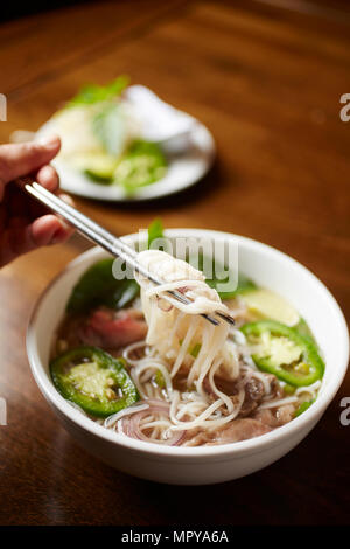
<question>Depth to the sliced beef near [113, 328], please. Give it in cm.</question>
<answer>53.4 centimetres.</answer>
<question>I'm trying to tell which is farther from the camera, the lime wedge or the white plate.</question>
<answer>The white plate.</answer>
<question>Compute the depth of the green jalapeño slice near [93, 381] in camera coordinates. Give it in cm.</question>
<answer>50.5 centimetres.</answer>
<question>how far is the sliced beef near [113, 328] from the white plate near [165, 186] in real life
Give it in cm.</question>
<answer>19.9 centimetres.</answer>
<question>Camera-to-point at [99, 326] range? Give it in cm.</question>
<answer>53.7 centimetres.</answer>
<question>Out of the point at [301, 321] and the point at [77, 47], which one is the farther away?</question>
<answer>The point at [77, 47].</answer>
<question>In three-dimensional space, how far apart are the lime wedge near [271, 306] and the green jalapeño slice near [93, 381]? Give it in cm.</question>
<answer>12.5 centimetres.</answer>
